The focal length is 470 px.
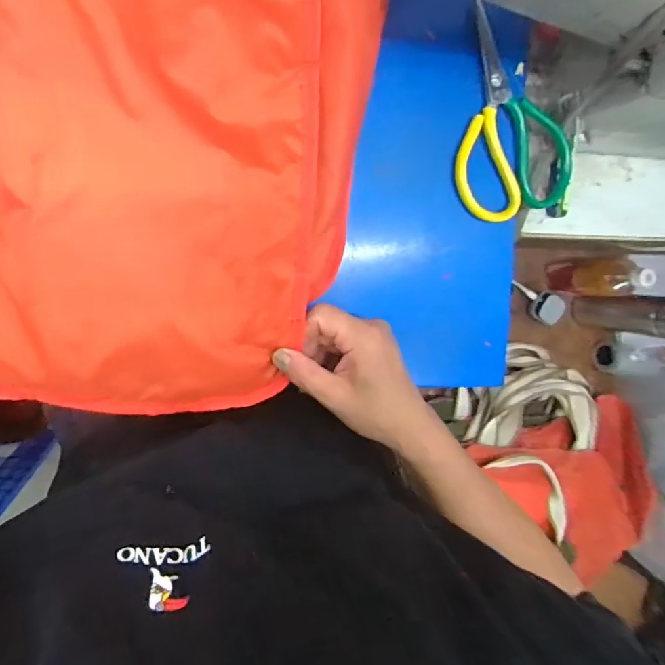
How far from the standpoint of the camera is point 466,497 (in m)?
0.412

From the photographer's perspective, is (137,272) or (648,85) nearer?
(137,272)

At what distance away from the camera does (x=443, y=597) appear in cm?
29.7

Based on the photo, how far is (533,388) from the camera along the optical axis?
97.6 centimetres

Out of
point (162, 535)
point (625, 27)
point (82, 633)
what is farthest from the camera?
point (625, 27)

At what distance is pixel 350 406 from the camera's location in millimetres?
381

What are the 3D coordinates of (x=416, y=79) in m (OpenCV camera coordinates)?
(0.076, -0.241, 0.441)

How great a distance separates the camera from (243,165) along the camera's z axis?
1.109 feet

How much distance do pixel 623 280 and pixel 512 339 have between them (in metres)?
0.250

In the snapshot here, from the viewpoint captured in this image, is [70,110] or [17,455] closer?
[70,110]

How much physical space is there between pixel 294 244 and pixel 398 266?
13.3cm

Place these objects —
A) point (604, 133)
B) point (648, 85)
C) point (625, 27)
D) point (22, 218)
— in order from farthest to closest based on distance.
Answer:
point (604, 133) > point (648, 85) > point (625, 27) > point (22, 218)

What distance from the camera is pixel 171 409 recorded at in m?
0.375

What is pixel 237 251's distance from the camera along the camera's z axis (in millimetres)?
356

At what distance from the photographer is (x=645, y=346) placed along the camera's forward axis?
1.040 m

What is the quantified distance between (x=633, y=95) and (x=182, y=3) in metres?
0.374

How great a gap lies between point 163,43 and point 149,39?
0.010 metres

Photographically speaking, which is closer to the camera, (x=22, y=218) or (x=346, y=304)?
(x=22, y=218)

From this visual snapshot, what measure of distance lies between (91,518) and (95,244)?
0.191 meters

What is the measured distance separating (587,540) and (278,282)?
1.056 metres

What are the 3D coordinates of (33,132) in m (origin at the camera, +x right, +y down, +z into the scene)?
(-0.218, -0.145, 0.300)

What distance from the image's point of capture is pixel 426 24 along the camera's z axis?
425 millimetres

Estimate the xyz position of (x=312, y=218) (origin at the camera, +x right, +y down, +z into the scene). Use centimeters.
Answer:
(-1.8, -8.9, 35.6)
